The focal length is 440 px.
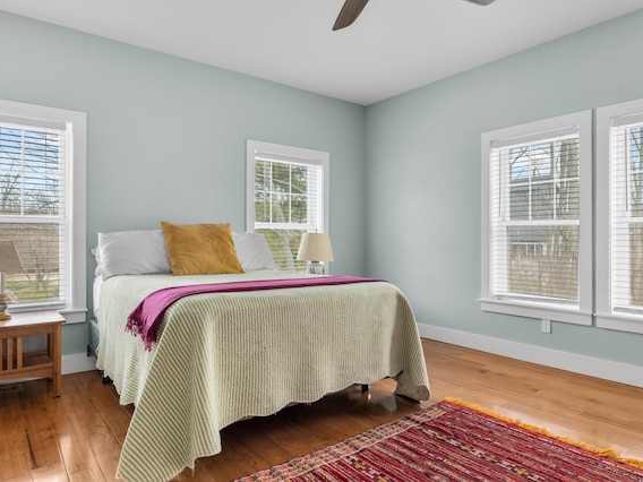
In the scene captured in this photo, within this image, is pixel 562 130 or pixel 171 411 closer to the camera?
pixel 171 411

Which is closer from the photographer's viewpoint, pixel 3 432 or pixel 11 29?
pixel 3 432

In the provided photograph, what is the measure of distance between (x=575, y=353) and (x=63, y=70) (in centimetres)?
462

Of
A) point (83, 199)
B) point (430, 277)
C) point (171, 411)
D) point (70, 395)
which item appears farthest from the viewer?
point (430, 277)

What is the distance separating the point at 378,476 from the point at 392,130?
398cm

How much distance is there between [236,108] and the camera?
435 centimetres

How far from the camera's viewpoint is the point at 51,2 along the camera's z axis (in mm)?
3103

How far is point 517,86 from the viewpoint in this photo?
390 centimetres

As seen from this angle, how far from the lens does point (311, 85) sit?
4742 mm

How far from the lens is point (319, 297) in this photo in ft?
7.95

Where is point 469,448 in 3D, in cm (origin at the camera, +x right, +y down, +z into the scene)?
(73, 102, 215)

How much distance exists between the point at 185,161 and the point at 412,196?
2.41 m

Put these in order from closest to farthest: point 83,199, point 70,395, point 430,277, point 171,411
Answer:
point 171,411 < point 70,395 < point 83,199 < point 430,277

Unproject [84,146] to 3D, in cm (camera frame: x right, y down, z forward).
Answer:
(-188, -75, 351)

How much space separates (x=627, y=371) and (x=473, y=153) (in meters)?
2.24

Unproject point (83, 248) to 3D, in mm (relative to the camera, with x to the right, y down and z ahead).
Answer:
(-1882, 58, 3500)

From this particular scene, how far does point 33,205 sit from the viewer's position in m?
3.39

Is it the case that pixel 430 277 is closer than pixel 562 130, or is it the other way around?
pixel 562 130

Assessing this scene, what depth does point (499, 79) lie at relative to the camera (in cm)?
404

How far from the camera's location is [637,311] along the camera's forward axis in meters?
3.20

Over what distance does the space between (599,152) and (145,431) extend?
140 inches

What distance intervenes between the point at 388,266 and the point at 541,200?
6.16 feet

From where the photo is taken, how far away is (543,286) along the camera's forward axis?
378 cm
